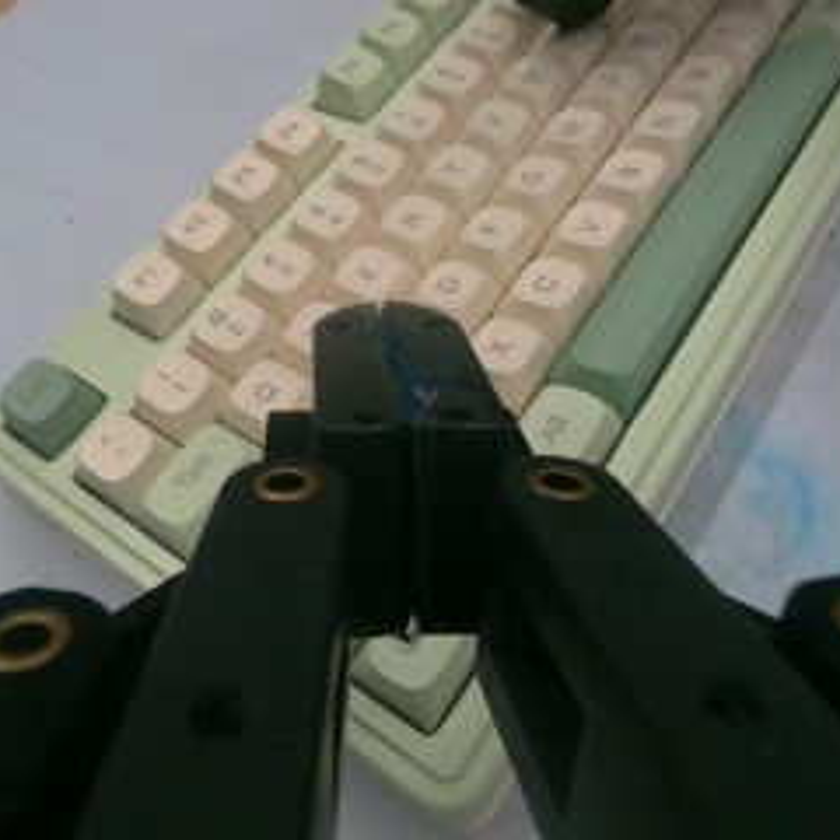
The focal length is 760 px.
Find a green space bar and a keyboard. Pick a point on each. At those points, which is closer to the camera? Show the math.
Green space bar: at (621, 351), depth ≈ 15.1 cm
Keyboard: at (565, 183), depth ≈ 17.8 cm
Compare the depths: 15.1 < 17.8
Answer: green space bar
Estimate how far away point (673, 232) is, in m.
0.164
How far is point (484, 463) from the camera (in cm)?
8.6
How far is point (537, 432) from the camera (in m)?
0.145
